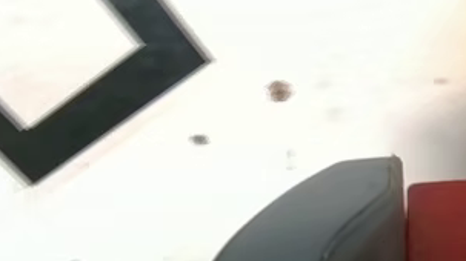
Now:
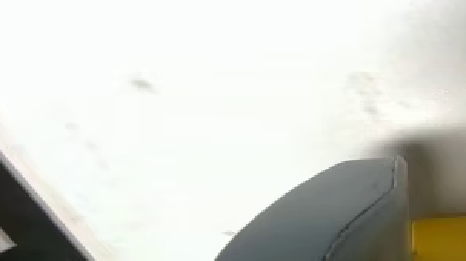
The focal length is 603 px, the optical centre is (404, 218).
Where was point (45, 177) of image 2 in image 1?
out of view
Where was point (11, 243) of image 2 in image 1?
[139, 43]
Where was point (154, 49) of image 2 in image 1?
out of view
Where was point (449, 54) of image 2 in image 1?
out of view
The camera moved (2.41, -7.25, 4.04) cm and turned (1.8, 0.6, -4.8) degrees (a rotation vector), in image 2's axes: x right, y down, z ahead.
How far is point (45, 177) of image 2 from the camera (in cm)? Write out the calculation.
Match in image 1: out of view, so can't triangulate
Estimated depth ≈ 16.7 cm
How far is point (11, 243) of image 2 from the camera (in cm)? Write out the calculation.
Match in image 1: (139, 43)
Lens distortion: too large to triangulate
Estimated depth ≈ 17.8 cm
